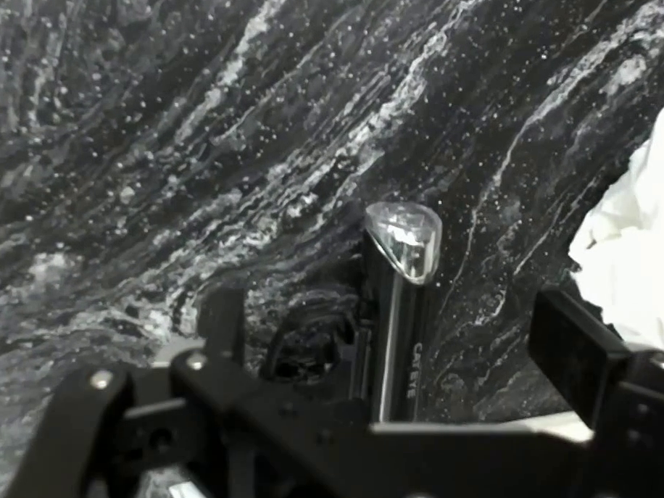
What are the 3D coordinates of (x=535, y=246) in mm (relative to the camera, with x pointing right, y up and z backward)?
(92, 1, -253)

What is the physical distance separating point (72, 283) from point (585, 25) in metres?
0.225

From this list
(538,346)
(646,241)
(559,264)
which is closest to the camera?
(538,346)

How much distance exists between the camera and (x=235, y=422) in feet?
0.298

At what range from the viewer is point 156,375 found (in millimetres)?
115

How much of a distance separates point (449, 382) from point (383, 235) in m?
0.100

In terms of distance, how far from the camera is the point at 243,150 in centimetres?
19.8

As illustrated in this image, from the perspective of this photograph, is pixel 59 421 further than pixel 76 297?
No

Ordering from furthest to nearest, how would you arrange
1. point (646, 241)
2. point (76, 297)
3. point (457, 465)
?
point (646, 241) > point (76, 297) > point (457, 465)

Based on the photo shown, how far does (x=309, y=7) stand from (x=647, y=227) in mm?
157

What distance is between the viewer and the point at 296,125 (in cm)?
20.3

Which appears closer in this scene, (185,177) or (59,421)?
(59,421)

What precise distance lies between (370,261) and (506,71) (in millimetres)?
96

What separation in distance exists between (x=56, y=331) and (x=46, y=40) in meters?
0.104

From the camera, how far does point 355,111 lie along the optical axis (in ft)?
0.685

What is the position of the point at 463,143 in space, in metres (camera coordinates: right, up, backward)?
(0.054, 0.044, -0.227)

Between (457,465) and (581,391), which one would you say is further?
(581,391)

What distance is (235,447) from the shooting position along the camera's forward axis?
0.307 ft

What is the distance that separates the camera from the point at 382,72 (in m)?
0.207

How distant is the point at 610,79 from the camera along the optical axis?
23.5 cm

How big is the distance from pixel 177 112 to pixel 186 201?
0.032 m

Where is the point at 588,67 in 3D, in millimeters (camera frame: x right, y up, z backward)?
(105, 75, -231)

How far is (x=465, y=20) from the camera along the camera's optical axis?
21.0 cm
